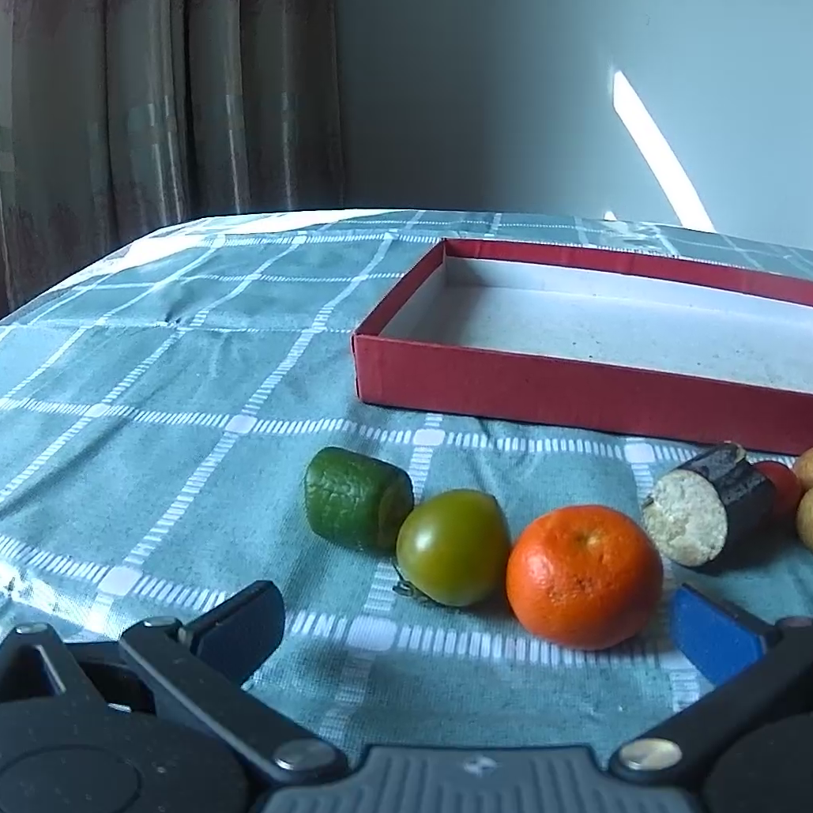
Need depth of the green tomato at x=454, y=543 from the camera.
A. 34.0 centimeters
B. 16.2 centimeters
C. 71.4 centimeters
B
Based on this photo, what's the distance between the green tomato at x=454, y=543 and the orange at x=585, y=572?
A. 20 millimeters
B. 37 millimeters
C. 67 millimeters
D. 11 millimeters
B
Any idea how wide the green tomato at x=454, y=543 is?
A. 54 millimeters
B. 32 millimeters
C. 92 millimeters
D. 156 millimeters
B
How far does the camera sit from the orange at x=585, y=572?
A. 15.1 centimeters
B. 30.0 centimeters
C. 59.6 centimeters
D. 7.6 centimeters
A
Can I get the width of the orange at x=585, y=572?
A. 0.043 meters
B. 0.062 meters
A
